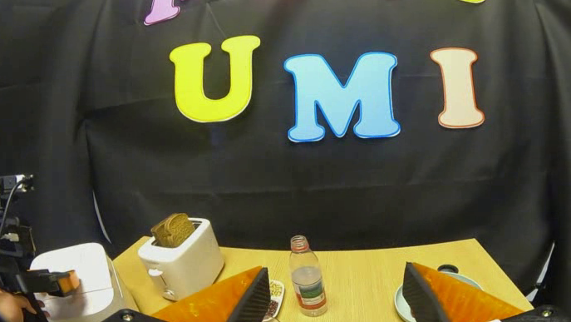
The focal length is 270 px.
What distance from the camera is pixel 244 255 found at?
749 millimetres

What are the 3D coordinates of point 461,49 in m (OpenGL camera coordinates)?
(0.565, 0.426, -0.674)

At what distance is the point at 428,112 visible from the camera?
0.725m

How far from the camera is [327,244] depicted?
84.0cm

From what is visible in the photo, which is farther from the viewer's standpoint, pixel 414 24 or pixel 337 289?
pixel 414 24

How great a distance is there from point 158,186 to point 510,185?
4.084 feet

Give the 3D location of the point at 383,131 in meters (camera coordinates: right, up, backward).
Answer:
(0.291, 0.099, -0.760)

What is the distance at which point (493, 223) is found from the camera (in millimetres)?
695

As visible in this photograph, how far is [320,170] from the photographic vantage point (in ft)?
2.663

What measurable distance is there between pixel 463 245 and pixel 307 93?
68.6 cm

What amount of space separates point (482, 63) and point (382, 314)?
2.948 feet

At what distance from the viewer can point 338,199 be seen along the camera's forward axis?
2.665 ft

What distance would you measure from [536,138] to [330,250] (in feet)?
2.781

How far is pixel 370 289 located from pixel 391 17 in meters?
0.908

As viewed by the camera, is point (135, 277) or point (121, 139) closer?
point (135, 277)

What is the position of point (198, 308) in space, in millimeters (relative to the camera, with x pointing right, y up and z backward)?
(-42, -72, -97)

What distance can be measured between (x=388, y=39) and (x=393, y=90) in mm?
196

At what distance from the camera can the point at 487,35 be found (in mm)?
644

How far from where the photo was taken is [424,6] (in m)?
0.686

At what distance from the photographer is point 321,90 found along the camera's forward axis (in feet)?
2.557
